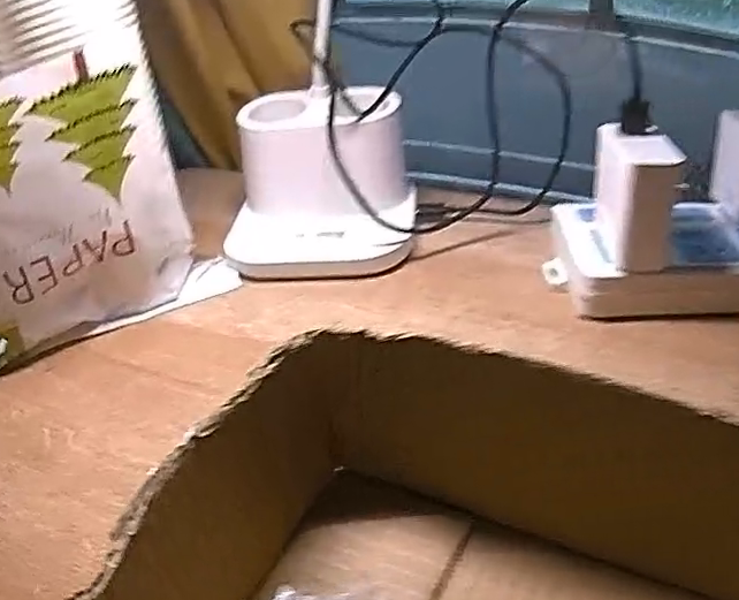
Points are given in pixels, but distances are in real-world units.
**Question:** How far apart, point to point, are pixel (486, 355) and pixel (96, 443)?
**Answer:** around 182 millimeters

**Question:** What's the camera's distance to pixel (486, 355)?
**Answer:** around 209 millimeters

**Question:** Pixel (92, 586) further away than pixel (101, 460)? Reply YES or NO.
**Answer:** NO

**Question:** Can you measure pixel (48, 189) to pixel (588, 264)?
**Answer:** around 254 millimeters

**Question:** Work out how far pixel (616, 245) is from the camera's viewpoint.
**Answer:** around 315 millimeters

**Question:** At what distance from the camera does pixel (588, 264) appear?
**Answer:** around 327 millimeters

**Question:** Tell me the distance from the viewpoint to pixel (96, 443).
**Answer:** around 293 millimeters

